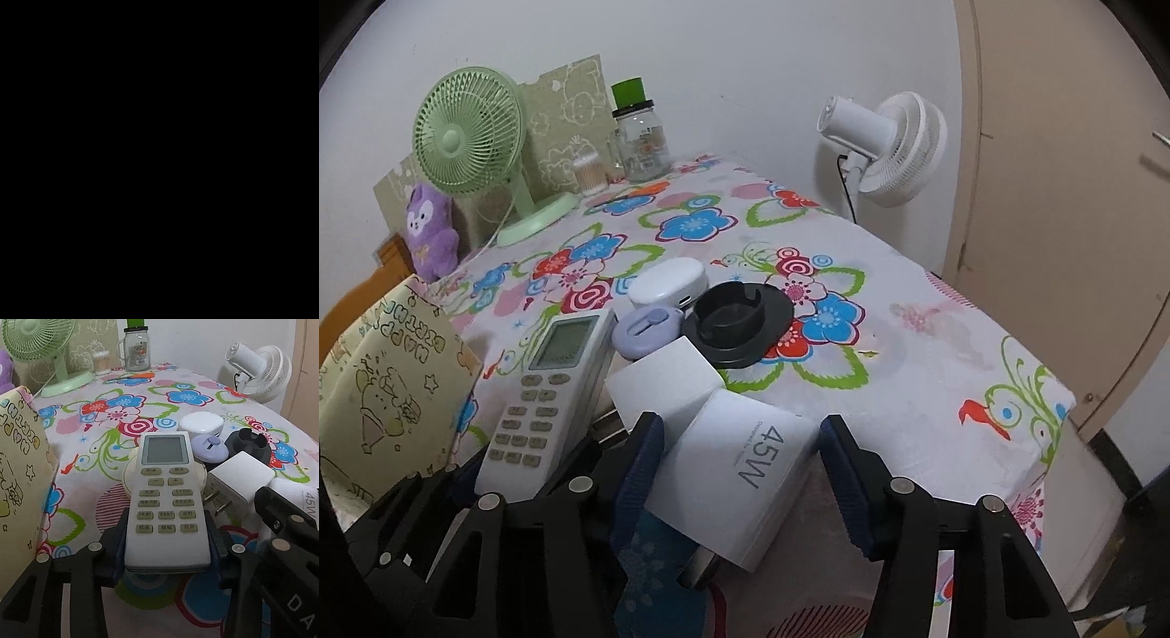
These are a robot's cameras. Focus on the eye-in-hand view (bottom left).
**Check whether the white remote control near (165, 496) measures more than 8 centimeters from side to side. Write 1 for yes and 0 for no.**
0

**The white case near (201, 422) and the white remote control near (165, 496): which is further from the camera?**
The white case.

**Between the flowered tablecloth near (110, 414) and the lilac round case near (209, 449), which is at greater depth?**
The flowered tablecloth.

